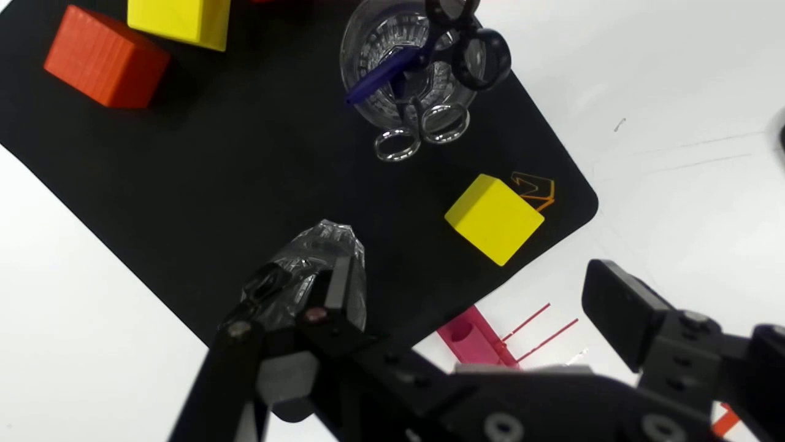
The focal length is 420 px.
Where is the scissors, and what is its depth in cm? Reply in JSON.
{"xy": [413, 59], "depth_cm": 22.1}
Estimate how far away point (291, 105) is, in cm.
34.7
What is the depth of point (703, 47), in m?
0.332
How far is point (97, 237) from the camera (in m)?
0.380
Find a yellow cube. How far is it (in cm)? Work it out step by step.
Pixel: (492, 217)
Opposite edges: (472, 243), (515, 193)
Span in pixels = sqrt((515 - 472)^2 + (243 - 193)^2) = 66 px
Physical span ≈ 4.9 cm
Depth = focal length * physical span / span in pixels = 420 * 4.9 / 66 = 31.2 cm
